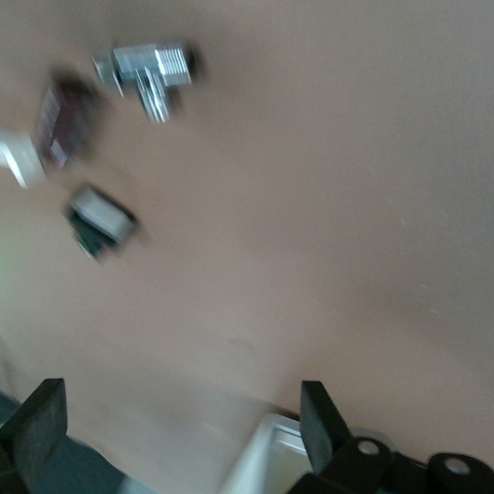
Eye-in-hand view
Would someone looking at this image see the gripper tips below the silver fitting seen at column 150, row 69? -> yes
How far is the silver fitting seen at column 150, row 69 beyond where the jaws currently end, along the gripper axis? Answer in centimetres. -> 7.8 cm
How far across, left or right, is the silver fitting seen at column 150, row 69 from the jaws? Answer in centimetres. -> 2.3 cm to the left
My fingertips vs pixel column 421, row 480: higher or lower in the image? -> higher
